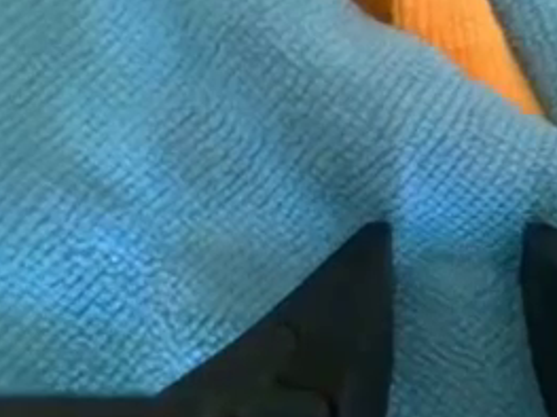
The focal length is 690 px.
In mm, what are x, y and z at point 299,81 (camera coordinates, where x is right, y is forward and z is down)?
(3, 100, -19)

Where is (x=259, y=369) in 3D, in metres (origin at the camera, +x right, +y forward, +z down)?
(-0.001, 0.065, 0.015)

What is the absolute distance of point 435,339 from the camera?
3.70 inches

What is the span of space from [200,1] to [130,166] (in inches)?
1.05

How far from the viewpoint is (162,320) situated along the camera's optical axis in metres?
0.101

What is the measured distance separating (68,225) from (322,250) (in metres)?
0.035

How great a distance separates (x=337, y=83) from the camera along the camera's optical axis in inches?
3.85

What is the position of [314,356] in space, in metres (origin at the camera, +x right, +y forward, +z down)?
(0.004, 0.068, 0.014)

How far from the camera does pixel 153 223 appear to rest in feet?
0.337

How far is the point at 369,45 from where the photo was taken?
0.325 feet

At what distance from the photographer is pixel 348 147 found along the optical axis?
97mm

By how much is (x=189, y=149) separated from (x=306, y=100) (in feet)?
0.062

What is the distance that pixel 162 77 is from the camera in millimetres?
105

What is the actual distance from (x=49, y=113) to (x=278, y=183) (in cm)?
3.4

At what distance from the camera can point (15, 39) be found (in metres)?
0.103

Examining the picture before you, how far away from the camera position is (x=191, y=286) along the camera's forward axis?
10.2cm

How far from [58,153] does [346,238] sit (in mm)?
42
